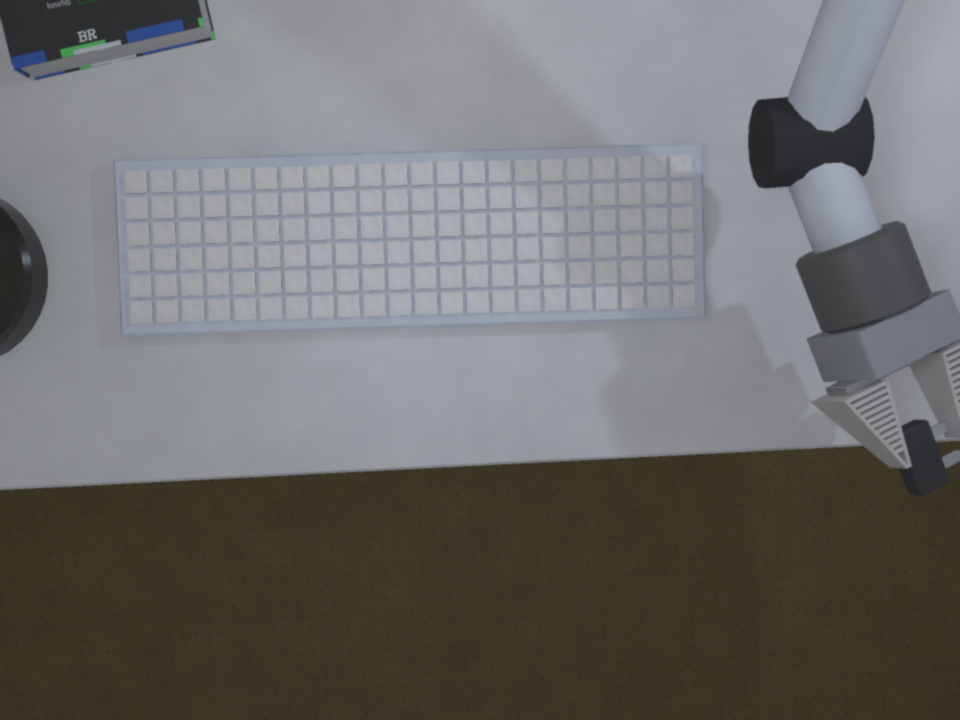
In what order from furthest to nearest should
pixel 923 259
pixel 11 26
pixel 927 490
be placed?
1. pixel 923 259
2. pixel 11 26
3. pixel 927 490

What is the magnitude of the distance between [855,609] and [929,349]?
3.556 ft

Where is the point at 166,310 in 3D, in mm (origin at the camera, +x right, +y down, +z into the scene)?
(-230, -36, 716)

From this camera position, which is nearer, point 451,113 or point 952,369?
point 952,369

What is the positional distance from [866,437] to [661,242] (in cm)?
20.0

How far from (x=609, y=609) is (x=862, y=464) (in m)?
0.47

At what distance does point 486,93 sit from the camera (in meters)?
0.73

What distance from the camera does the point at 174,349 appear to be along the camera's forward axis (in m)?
0.73

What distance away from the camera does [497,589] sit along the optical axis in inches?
61.39

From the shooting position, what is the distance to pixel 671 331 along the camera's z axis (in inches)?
29.05

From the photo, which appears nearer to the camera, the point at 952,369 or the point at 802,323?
the point at 952,369

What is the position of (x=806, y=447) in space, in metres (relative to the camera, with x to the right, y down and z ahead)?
(0.249, 0.067, 0.743)

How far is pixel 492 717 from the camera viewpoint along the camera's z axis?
5.140ft

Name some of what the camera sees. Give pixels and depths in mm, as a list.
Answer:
- charger [926, 457]: 636 mm

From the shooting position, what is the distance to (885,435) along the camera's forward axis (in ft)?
2.04

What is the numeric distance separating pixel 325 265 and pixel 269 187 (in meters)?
0.07

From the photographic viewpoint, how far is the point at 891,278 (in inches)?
23.76

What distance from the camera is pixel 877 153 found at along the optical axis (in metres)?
0.73
